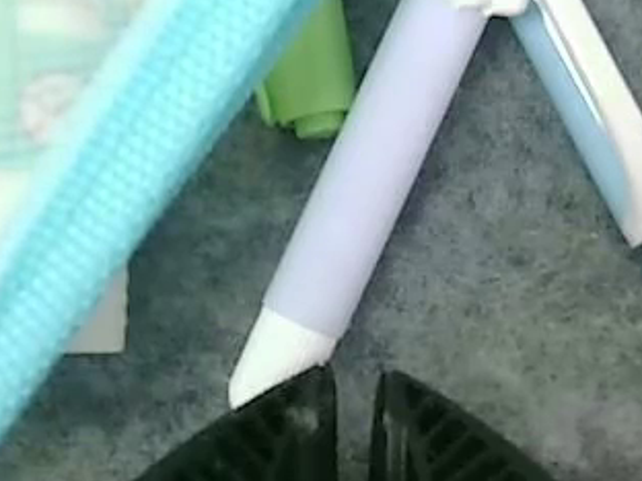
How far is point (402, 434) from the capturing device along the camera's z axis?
0.378ft

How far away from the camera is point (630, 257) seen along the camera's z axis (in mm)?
142

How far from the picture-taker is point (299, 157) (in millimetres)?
141

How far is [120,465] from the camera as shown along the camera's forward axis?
13.4 centimetres

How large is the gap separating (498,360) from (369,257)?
0.03m

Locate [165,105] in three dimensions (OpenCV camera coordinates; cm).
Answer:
(-1.8, -1.5, 10.8)

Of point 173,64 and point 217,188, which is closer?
point 173,64

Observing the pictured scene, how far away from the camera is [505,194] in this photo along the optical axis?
14.2cm

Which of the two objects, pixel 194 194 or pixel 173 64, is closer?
pixel 173 64

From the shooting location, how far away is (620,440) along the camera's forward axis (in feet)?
0.46

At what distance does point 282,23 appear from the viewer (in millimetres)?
112

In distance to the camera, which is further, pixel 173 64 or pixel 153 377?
pixel 153 377

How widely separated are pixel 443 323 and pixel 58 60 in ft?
0.22

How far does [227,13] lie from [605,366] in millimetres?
78

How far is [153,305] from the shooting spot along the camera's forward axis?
0.14 m

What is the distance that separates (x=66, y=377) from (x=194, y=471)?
0.04 metres

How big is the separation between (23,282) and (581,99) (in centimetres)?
8.4

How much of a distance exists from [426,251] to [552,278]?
0.066ft

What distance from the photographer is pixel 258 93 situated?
0.14 metres

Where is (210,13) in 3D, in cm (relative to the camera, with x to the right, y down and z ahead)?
(-1.3, -2.6, 10.9)

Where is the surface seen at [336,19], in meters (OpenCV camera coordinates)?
(0.002, -0.032, 0.137)
